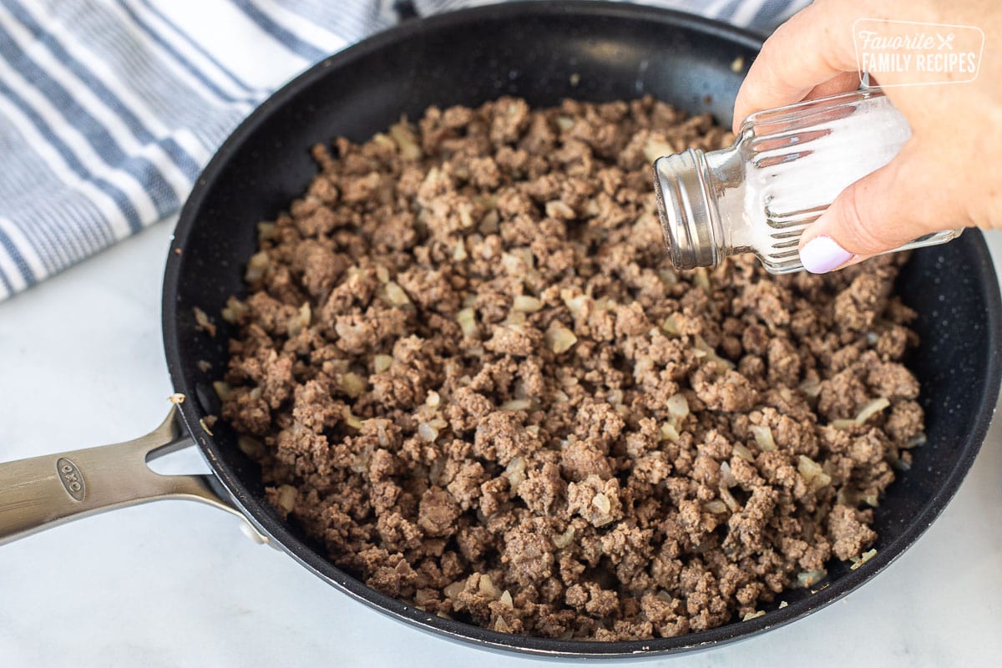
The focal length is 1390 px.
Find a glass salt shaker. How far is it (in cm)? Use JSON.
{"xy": [777, 179], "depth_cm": 36.1}
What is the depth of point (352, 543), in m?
0.385
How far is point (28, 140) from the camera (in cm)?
50.2
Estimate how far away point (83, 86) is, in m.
0.513
